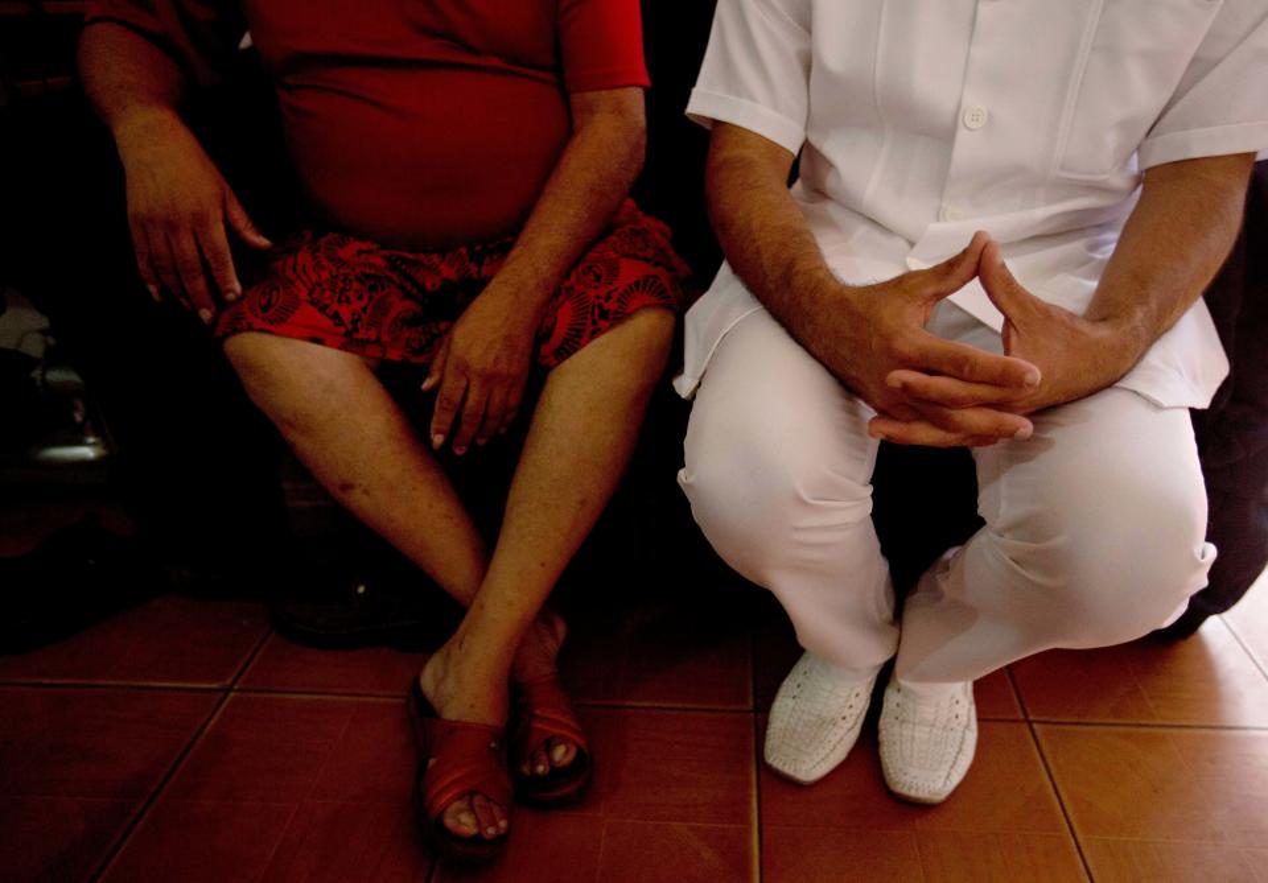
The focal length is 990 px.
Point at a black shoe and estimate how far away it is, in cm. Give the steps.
Location: (366, 613)
Edge pixels: (270, 614), (457, 611)
Span in pixels = √((457 - 270)² + (614 - 611)²) = 187 px
True span ≈ 24.0 cm
Depth = focal length · true span / span in pixels = 990 · 24.0 / 187 = 127.1 cm
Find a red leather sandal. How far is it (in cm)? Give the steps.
Location: (457, 778)
Edge pixels: (416, 679), (472, 861)
Span in pixels = √((472 - 416)² + (861 - 679)²) = 190 px
True span ≈ 19.7 cm
Depth = focal length · true span / span in pixels = 990 · 19.7 / 190 = 102.6 cm
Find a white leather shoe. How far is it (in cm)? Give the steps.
Location: (927, 739)
Edge pixels: (917, 803), (937, 685)
Span in pixels = √((937 - 917)² + (803 - 685)²) = 120 px
True span ≈ 12.8 cm
Depth = focal length · true span / span in pixels = 990 · 12.8 / 120 = 105.6 cm
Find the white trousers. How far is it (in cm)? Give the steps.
Location: (1032, 502)
Edge pixels: (683, 470), (1210, 565)
Span in pixels = √((1210 - 683)² + (565 - 470)²) = 535 px
True span ≈ 49.2 cm
Depth = focal length · true span / span in pixels = 990 · 49.2 / 535 = 91.0 cm
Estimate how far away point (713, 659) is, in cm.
123.2
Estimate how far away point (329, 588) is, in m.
1.299
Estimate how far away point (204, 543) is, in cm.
128.6
